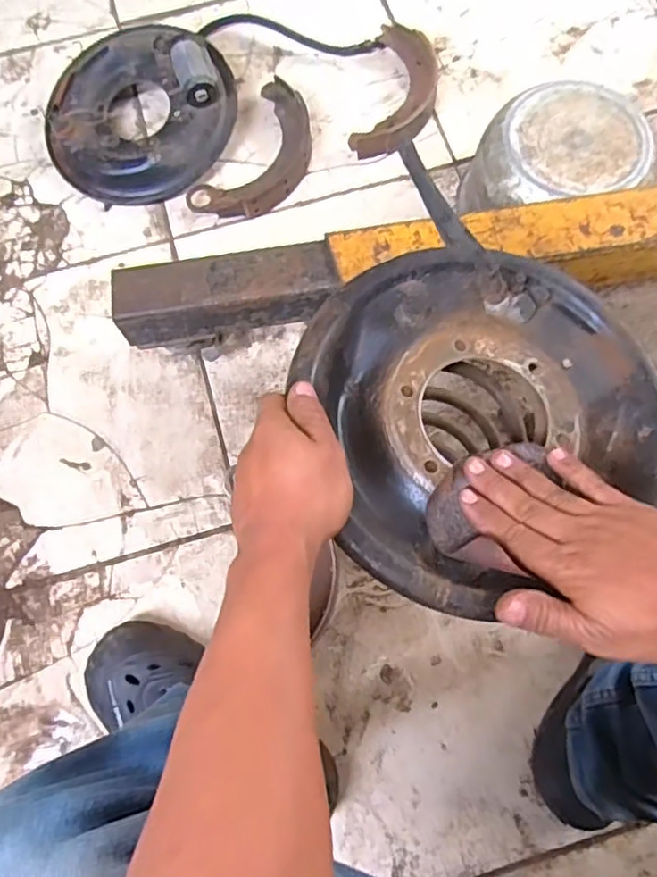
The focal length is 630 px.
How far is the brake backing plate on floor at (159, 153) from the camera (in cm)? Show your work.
Opposite edges: (45, 115), (237, 115)
True span across the view ≈ 26.6 cm
Apparent span = 237 - 45 = 192 px
Distance from the camera = focal length × true span / apparent span = 630 × 26.6 / 192 = 87.3 cm
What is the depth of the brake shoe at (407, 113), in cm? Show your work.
Opposite edges: (404, 26), (363, 159)
True span across the view ≈ 19.8 cm
Apparent span = √((404 - 363)² + (159 - 26)²) = 139 px
Distance from the camera = focal length × true span / apparent span = 630 × 19.8 / 139 = 89.7 cm
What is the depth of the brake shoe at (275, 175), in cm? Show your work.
Opposite edges: (290, 86), (200, 213)
True span across the view ≈ 21.7 cm
Apparent span = √((290 - 200)² + (213 - 86)²) = 156 px
Distance from the camera = focal length × true span / apparent span = 630 × 21.7 / 156 = 87.6 cm
